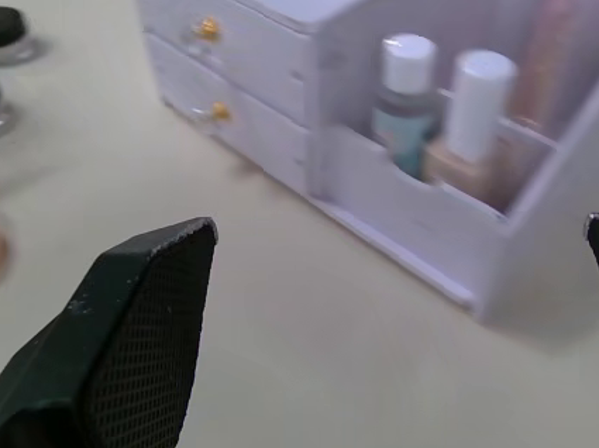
From the viewpoint of this photo, pixel (x=378, y=289) is 0.298 m away.
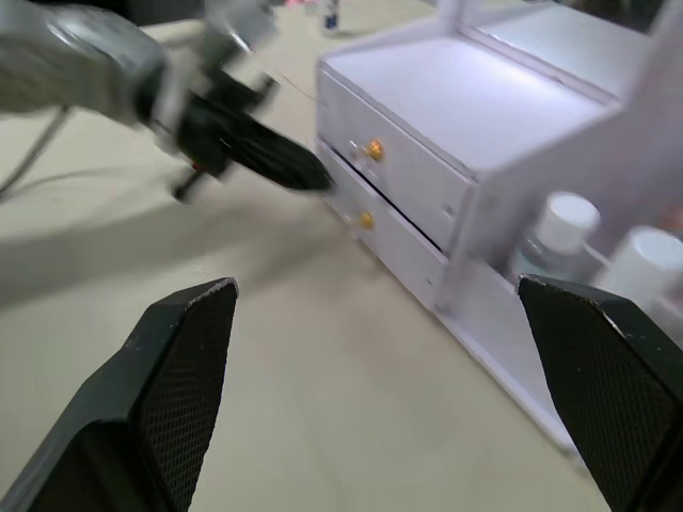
From the viewpoint of this photo, pixel (x=308, y=384) is 0.249 m away.
